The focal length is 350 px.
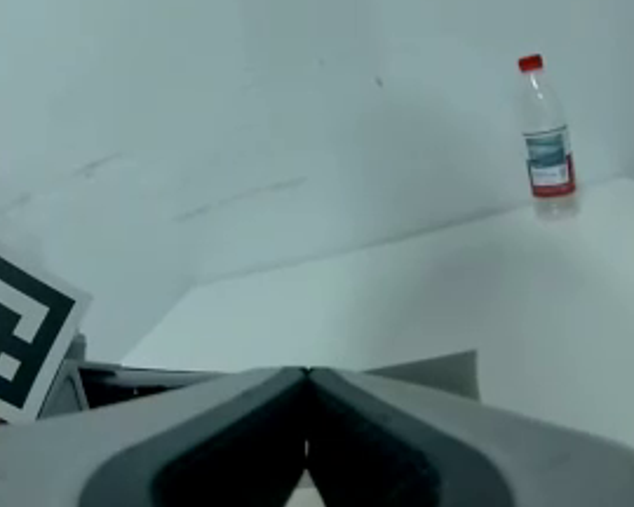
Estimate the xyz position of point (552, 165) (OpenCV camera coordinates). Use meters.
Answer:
(0.317, -0.107, 0.413)

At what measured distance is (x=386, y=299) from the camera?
43.1 centimetres

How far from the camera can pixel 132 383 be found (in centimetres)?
16.5

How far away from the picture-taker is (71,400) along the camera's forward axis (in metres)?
0.133

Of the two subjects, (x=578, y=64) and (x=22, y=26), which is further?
(x=22, y=26)

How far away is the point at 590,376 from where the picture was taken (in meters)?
0.222

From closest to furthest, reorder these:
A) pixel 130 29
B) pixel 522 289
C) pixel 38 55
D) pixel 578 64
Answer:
pixel 522 289, pixel 578 64, pixel 130 29, pixel 38 55

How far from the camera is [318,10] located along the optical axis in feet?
1.575

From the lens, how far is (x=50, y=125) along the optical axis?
24.59 inches

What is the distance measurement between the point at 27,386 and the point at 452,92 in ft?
1.926

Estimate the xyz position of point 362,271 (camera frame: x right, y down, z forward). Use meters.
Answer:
(0.067, 0.027, 0.523)

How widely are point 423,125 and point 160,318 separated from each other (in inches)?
25.52

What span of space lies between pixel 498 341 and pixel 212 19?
621mm

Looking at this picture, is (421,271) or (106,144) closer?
(421,271)

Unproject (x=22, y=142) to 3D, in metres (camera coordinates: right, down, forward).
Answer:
(-0.691, -0.232, 0.652)

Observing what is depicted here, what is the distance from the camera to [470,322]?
1.100ft

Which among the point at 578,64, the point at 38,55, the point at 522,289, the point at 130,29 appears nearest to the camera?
the point at 522,289

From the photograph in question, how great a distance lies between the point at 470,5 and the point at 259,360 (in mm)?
587

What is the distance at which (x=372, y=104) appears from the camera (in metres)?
0.523

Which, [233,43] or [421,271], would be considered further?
[233,43]

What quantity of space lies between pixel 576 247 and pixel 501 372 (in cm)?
22.1

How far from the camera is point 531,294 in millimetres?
335

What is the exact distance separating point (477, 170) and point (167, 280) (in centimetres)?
61.8
